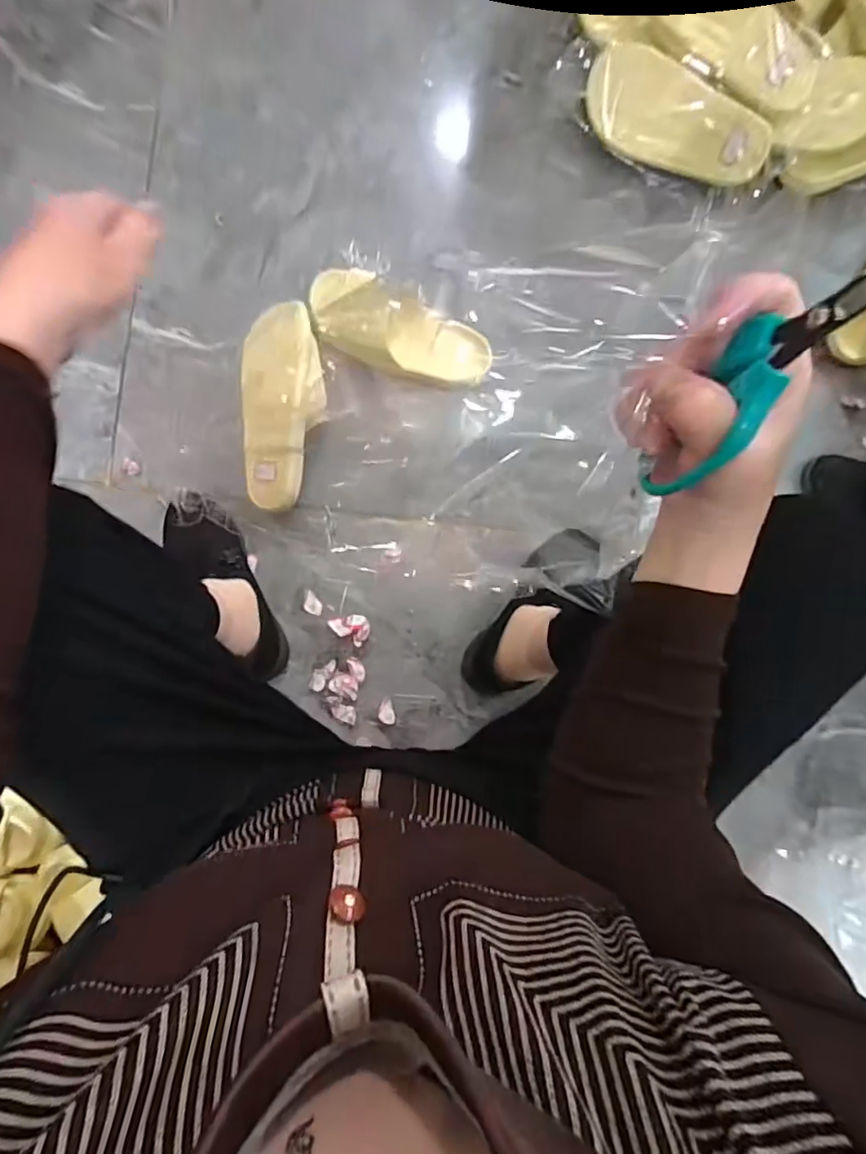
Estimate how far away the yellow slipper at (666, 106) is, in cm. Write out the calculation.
Edges: (589, 71), (760, 172)
Actual size parallel to the image plane ≈ 27.1 cm
Size in the image = √((760 - 589)² + (172 - 71)²) = 199 px
Focal length ≈ 570 px
Distance = focal length · actual size / size in the image = 570 · 27.1 / 199 = 77.6 cm
